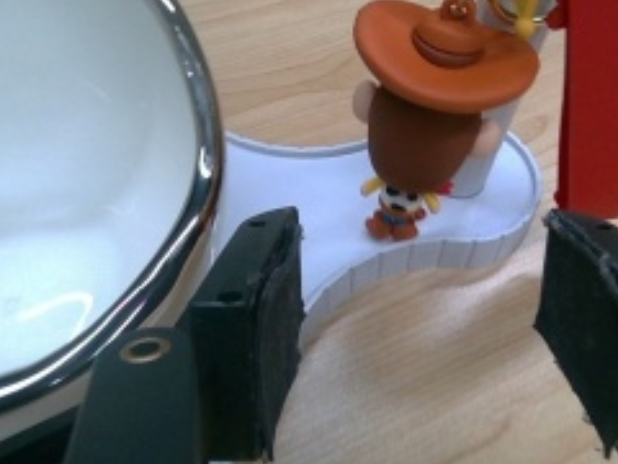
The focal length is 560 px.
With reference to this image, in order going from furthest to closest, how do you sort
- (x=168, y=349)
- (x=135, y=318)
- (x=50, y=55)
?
(x=50, y=55)
(x=135, y=318)
(x=168, y=349)

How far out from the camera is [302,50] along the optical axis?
0.24 m

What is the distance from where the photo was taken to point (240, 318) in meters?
0.07

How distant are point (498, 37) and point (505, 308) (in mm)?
88

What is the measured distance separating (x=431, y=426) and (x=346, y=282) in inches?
1.88

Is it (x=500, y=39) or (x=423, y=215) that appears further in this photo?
(x=423, y=215)

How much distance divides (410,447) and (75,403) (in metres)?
0.10

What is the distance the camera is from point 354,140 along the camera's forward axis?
214 mm

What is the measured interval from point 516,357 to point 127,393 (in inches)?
5.19

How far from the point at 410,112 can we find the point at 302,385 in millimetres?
83

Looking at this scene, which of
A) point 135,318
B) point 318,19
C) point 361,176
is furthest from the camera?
point 318,19

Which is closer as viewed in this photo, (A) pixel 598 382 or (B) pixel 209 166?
(A) pixel 598 382

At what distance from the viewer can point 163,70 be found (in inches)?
5.17

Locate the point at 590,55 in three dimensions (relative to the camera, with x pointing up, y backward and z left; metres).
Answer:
(0.039, -0.115, -0.062)

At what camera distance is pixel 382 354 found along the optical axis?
6.50 inches

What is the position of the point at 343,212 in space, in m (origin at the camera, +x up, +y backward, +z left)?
(0.006, -0.179, -0.012)

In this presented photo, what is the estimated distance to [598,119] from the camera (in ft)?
0.41

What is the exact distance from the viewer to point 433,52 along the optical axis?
0.378ft

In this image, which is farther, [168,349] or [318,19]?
[318,19]

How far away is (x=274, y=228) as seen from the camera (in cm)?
9.5

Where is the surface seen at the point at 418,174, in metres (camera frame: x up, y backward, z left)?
(0.014, -0.135, -0.027)

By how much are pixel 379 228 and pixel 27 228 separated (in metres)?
0.10

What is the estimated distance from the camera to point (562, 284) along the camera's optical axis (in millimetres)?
90
